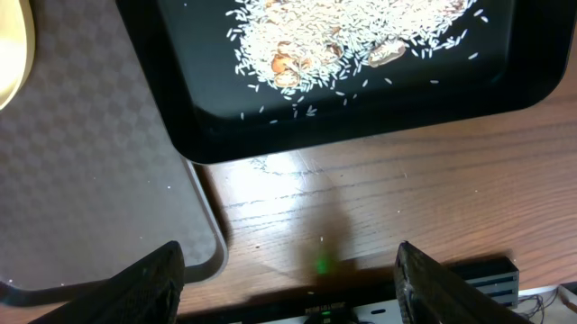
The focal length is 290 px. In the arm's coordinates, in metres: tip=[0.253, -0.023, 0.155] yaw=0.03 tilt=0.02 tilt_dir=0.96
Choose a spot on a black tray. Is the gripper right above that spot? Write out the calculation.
Black tray: at (496, 84)
Going straight down, the gripper lands at: (285, 123)
Gap right in the image ≈ 0.166 m
Gap up in the image ≈ 0.034 m
Image right, in the arm's axes = (cos(yaw), sin(yaw)) = (cos(0.03), sin(0.03)) = (1.000, 0.030)
Image up, in the arm's axes = (-sin(yaw), cos(yaw)) = (-0.030, 1.000)
Move = gap right × image right + gap up × image up = 0.166 × (1.000, 0.030) + 0.034 × (-0.030, 1.000) = (0.165, 0.039) m
Target = tip + move = (0.253, -0.023) + (0.165, 0.039) = (0.418, 0.016) m
Distance to move = √(0.165² + 0.039²) = 0.170 m
Lined up (within 0.02 m)? 0.170 ≥ 0.02, so no
